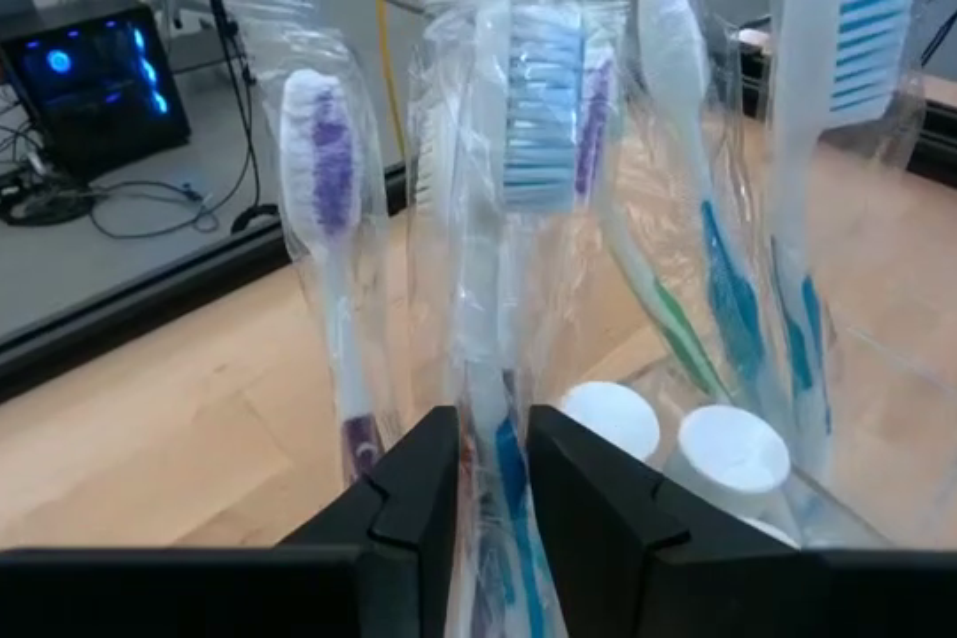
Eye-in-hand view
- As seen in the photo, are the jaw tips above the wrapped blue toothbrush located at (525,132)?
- No
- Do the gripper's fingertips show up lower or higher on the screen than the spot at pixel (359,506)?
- Higher
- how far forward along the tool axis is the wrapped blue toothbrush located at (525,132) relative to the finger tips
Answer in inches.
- Approx. 0.6 in
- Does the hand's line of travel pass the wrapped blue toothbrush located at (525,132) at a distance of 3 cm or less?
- No
